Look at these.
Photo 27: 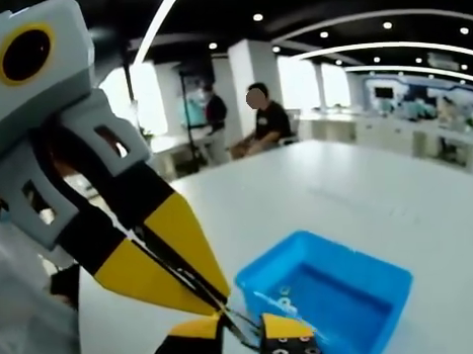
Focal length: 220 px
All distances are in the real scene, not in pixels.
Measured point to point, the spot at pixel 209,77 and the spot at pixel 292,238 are 5.6 feet apart.
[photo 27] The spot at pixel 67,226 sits 0.2 feet from the camera.
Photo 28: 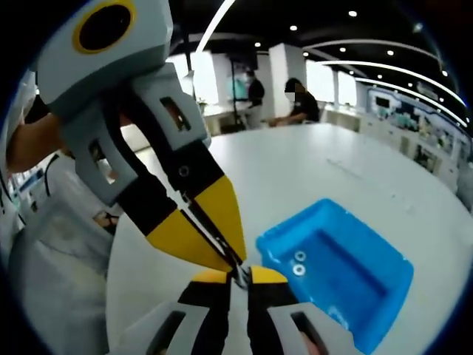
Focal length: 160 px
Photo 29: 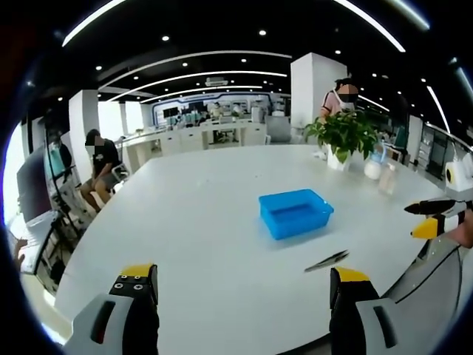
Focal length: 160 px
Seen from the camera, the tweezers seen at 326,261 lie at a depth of 0.9 feet.
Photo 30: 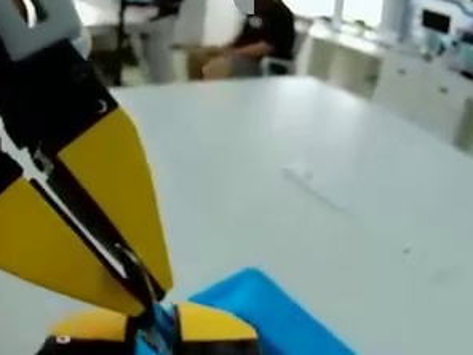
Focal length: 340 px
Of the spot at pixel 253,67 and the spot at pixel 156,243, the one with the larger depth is the spot at pixel 253,67.
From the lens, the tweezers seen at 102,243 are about 0.3 feet away.
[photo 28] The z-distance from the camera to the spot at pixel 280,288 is 0.2 feet.
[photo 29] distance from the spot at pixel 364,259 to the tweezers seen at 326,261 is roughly 0.3 feet
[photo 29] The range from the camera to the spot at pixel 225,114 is 16.0 feet.
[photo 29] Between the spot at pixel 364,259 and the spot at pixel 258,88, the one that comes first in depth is the spot at pixel 364,259.
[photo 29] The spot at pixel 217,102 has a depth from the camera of 16.3 feet.
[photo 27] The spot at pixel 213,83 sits 5.6 feet from the camera.
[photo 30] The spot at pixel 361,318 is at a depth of 1.0 feet.
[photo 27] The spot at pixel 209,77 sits 5.5 feet from the camera.
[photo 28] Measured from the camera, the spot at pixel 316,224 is 0.7 feet away.
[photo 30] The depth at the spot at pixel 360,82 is 9.2 feet.
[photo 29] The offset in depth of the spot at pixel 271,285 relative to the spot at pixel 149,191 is -1.0 feet.
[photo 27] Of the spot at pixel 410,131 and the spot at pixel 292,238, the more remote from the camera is the spot at pixel 410,131.
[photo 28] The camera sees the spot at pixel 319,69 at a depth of 10.0 feet.
